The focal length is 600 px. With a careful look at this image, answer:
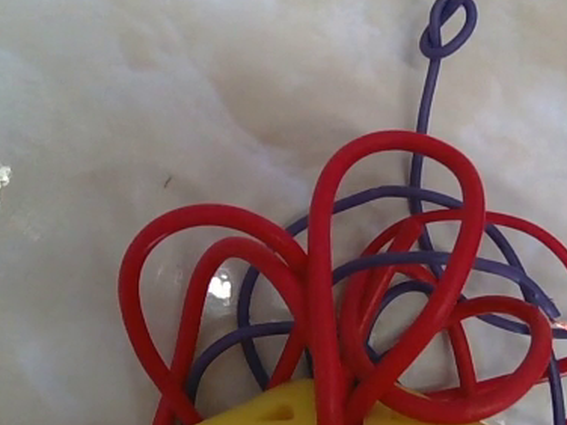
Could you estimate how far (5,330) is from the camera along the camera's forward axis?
0.088 metres

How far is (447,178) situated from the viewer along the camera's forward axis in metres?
0.106

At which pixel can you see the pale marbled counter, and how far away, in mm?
(59, 14), 90 mm

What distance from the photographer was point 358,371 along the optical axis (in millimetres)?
78

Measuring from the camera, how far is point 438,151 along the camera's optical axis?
0.084m

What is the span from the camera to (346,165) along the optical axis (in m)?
0.081

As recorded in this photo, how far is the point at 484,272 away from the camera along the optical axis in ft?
0.346

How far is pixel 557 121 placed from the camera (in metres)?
0.112

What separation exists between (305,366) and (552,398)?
0.162ft

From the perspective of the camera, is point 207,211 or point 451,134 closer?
point 207,211

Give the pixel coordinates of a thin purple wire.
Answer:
[424,89]

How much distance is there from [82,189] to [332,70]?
4.4 cm

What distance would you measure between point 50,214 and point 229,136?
2.9cm

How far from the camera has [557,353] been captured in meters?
0.112

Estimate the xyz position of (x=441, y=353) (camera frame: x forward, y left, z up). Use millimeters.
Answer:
(105, -28, -25)

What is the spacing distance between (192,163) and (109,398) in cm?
3.8

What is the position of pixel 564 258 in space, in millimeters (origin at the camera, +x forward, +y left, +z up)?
(109, -54, -9)

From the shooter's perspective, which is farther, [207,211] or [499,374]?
[499,374]

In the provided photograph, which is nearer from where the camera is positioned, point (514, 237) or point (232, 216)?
point (232, 216)
